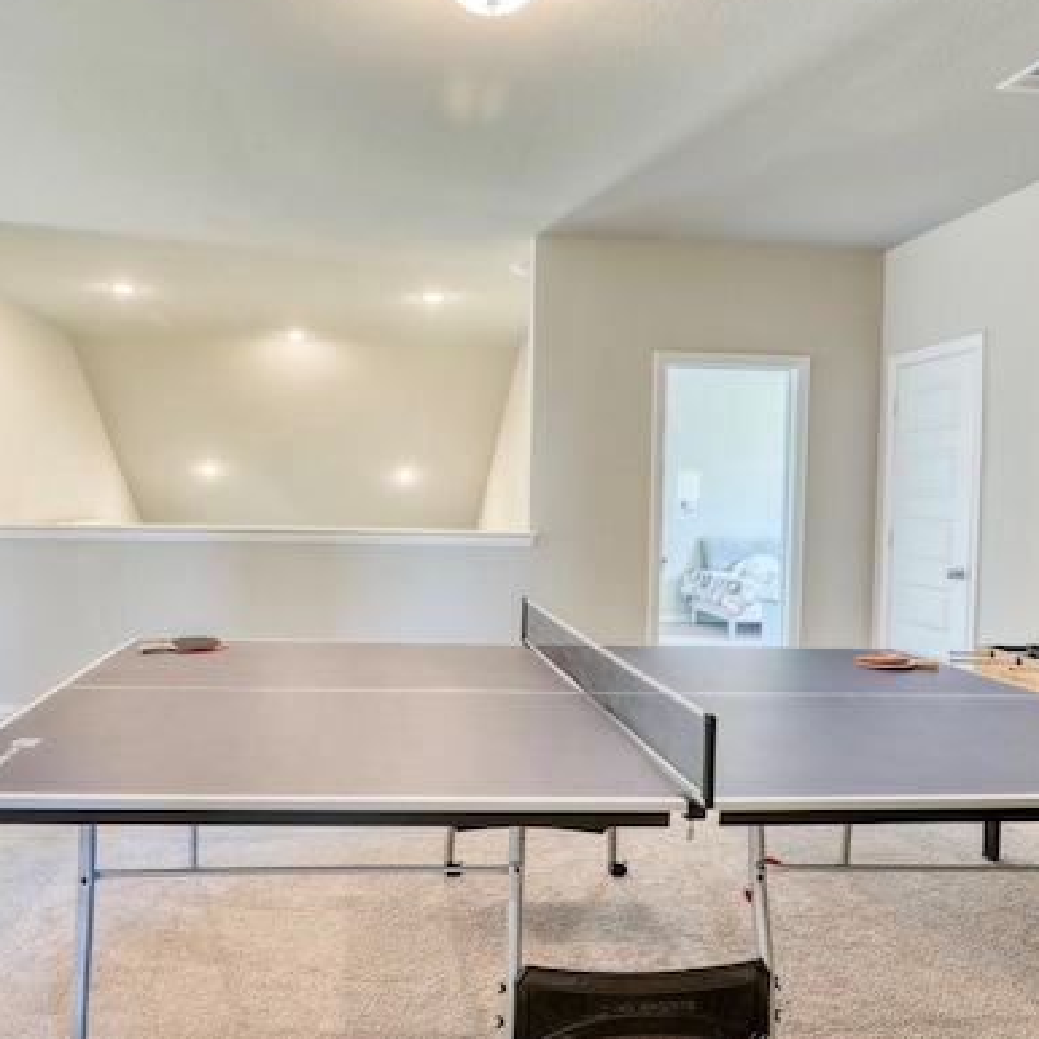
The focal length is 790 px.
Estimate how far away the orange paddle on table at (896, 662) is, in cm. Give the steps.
Edges: (854, 661), (939, 661)
Actual span ≈ 23.4 cm
Apparent span = 939 - 854 = 85 px
Depth = focal length × actual span / apparent span = 790 × 23.4 / 85 = 217.5 cm
